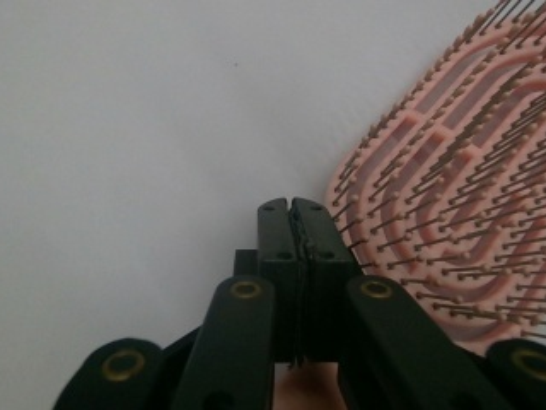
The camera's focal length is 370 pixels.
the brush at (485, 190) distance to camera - 131 millimeters
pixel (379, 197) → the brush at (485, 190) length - 38 millimeters
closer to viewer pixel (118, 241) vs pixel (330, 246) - Pixel (330, 246)
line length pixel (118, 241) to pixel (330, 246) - 73 millimeters
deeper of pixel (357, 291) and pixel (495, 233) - Pixel (495, 233)
